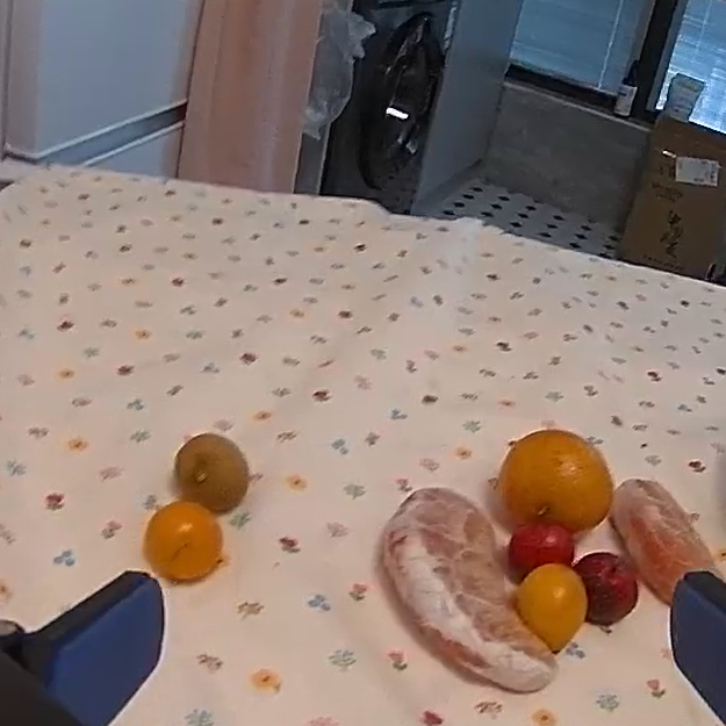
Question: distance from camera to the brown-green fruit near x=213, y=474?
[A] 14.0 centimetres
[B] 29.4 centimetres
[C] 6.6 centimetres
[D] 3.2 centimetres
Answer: B

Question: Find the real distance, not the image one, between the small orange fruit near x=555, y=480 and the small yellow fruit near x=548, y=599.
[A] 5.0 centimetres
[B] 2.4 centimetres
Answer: A

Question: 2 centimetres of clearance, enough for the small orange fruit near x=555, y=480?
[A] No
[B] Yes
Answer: A

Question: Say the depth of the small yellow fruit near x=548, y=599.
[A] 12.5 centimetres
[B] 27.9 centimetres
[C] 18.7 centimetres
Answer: B

